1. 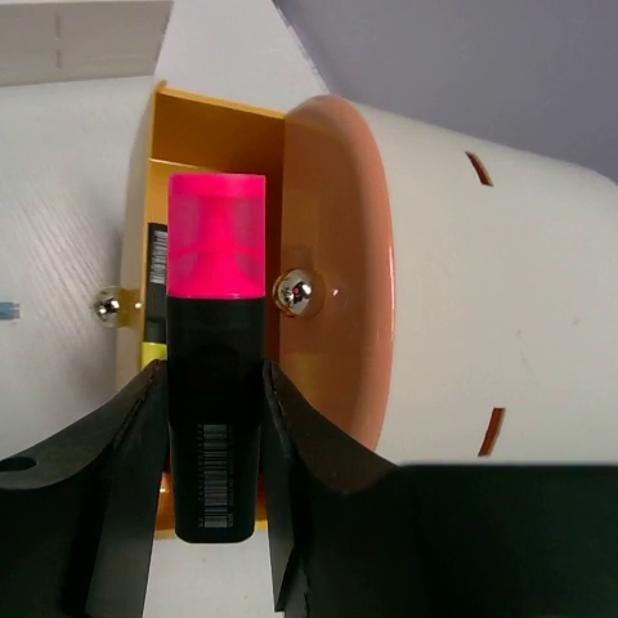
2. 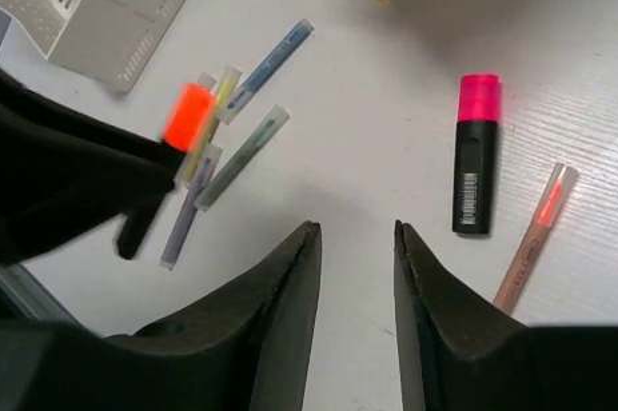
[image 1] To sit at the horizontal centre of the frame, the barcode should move right.
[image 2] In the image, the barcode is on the right.
